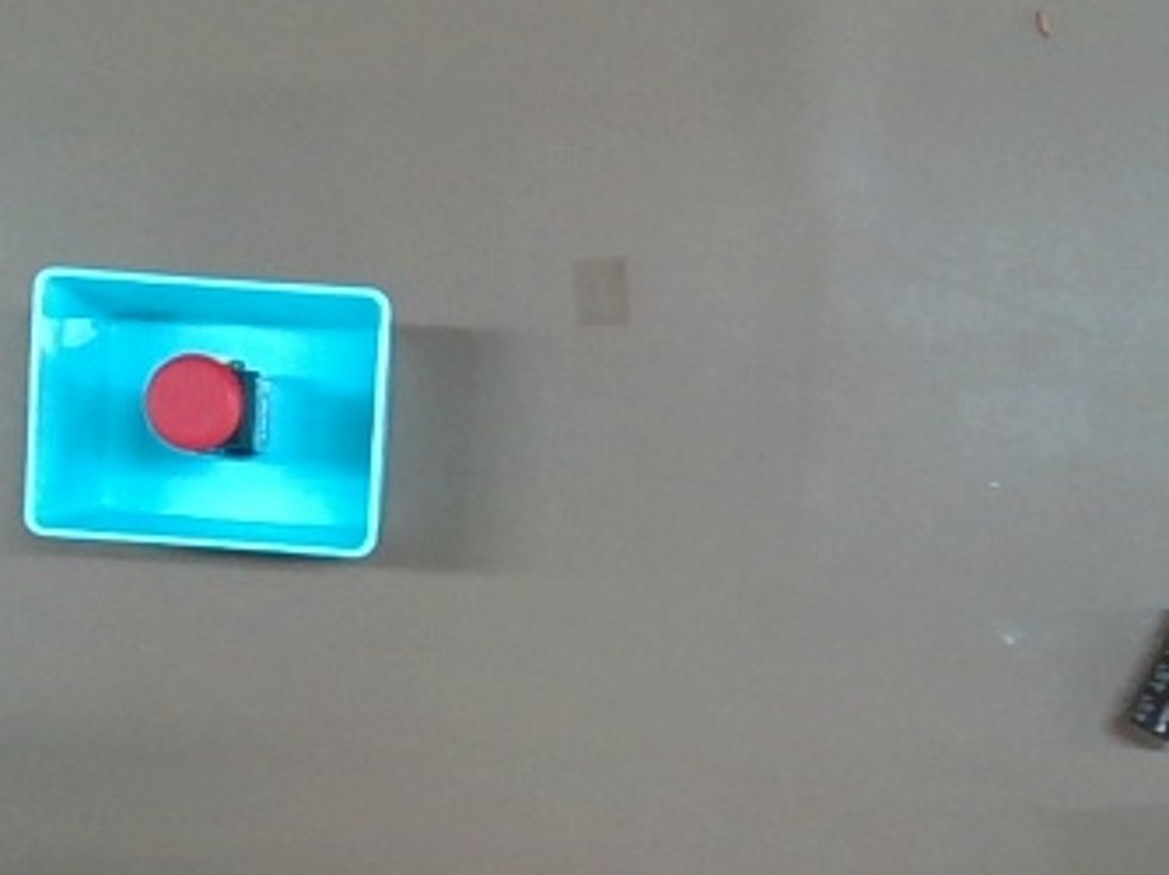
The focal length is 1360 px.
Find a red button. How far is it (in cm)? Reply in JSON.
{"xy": [194, 400], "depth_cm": 53.8}
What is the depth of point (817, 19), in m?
0.598
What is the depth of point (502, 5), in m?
0.598
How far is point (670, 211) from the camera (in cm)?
60.6
